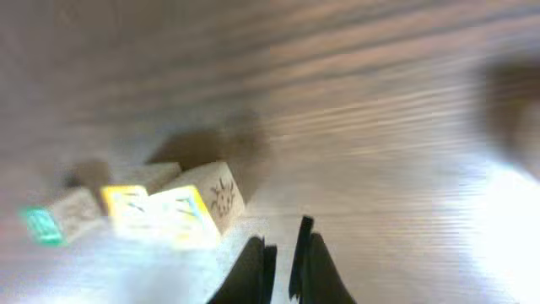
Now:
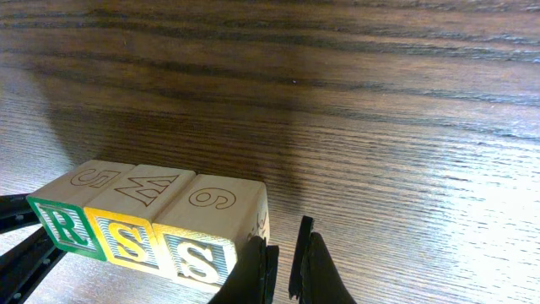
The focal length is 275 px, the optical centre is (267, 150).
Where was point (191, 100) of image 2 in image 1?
[164, 114]
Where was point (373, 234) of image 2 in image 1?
[301, 179]
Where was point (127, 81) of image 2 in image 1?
[127, 114]
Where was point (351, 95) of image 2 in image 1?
[248, 81]
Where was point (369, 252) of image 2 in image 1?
[304, 196]
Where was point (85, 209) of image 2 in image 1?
moved
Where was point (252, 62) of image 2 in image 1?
[191, 79]
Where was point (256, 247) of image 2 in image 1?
on the gripper
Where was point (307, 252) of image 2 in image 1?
on the gripper
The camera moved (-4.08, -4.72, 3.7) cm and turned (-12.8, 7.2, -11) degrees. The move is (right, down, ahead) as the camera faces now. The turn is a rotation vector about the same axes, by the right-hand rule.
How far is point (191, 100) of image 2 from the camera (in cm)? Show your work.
In image 1: (164, 114)
Lens distortion: small
Corrected for the turn = (164, 114) rotated by (12.8, -7.2, 11) degrees = (130, 19)
Disparity in y = 19 - 100 = -81 px
Pixels from centre = 19 - 150 = -131 px
Depth = (focal length · move down - pixels from centre · move ahead) / disparity = (275 · (-4.72) - (-131) · 3.7) / (-81) = (-1298 - (-484.7)) / (-81) = -813.3 / (-81) = 10.0 cm
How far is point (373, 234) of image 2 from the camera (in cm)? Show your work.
In image 1: (301, 179)
Lens distortion: small
Corrected for the turn = (301, 179) rotated by (12.8, -7.2, 11) degrees = (266, 120)
Disparity in y = 120 - 234 = -114 px
Pixels from centre = 120 - 150 = -30 px
Depth = (focal length · move down - pixels from centre · move ahead) / disparity = (275 · (-4.72) - (-30) · 3.7) / (-114) = (-1298 - (-111)) / (-114) = -1187 / (-114) = 10.4 cm
